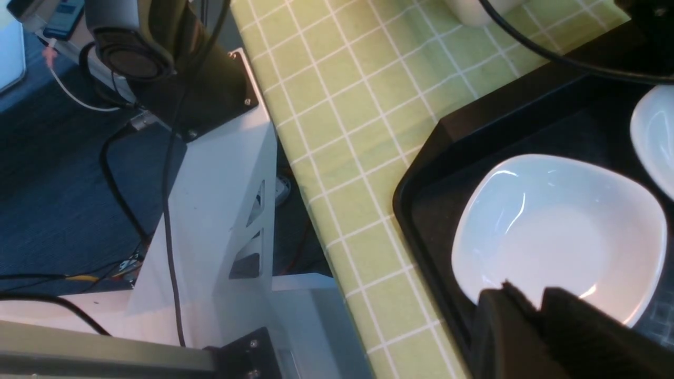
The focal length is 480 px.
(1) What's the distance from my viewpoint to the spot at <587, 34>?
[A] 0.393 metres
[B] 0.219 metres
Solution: A
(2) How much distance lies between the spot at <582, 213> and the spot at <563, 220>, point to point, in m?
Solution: 0.013 metres
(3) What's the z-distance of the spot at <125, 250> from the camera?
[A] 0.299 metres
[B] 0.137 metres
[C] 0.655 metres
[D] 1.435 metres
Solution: D
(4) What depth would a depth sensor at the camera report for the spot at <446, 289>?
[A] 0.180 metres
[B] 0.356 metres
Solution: B
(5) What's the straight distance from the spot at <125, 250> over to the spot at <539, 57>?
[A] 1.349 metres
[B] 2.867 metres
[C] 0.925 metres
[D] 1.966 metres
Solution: A
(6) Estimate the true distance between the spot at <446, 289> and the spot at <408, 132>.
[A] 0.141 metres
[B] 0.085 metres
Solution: A
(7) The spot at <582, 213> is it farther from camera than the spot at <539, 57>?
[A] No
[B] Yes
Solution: A
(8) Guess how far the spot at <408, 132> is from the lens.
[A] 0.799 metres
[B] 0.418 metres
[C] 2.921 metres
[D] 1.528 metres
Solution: B
